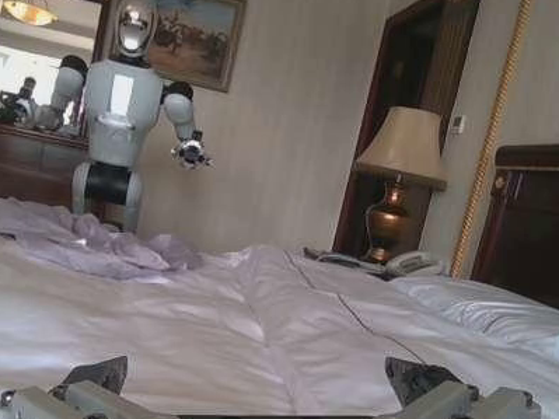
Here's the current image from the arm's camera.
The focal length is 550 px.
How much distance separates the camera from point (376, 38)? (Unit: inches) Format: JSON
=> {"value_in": 153.5}
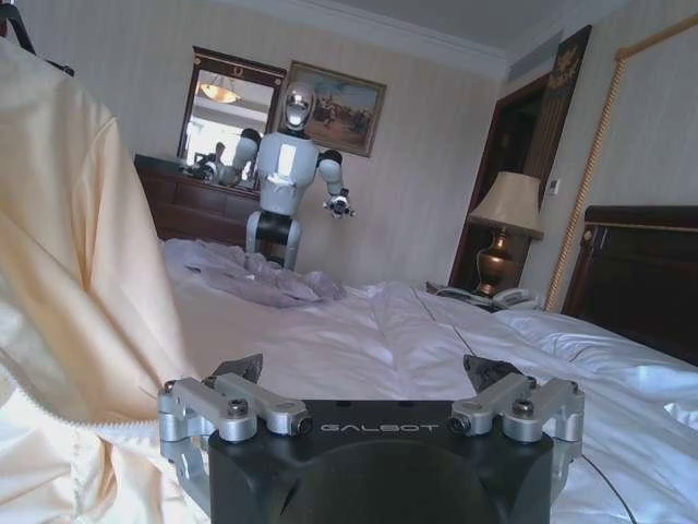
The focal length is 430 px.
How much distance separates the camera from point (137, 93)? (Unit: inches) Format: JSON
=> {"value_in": 136.2}
